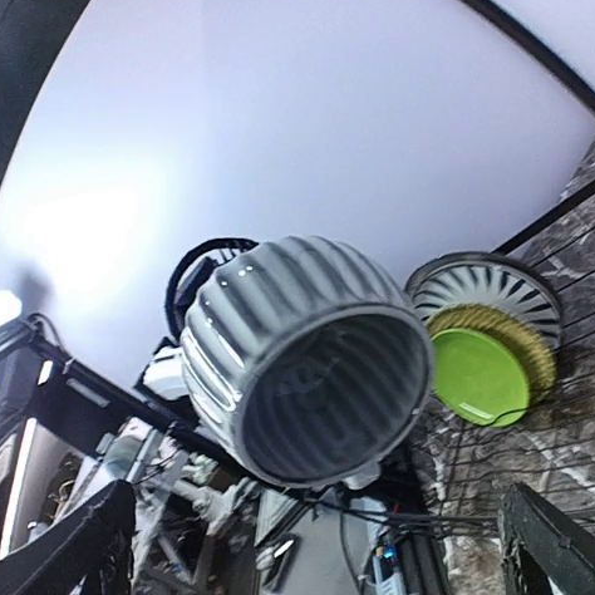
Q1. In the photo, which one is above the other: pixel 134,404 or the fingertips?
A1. pixel 134,404

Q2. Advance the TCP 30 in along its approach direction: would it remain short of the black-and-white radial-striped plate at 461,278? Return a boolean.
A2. false

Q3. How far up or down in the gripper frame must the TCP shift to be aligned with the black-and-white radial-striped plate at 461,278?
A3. down: 4.0 in

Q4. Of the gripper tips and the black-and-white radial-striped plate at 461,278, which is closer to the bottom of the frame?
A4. the gripper tips

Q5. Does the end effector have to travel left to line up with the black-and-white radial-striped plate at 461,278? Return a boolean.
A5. false

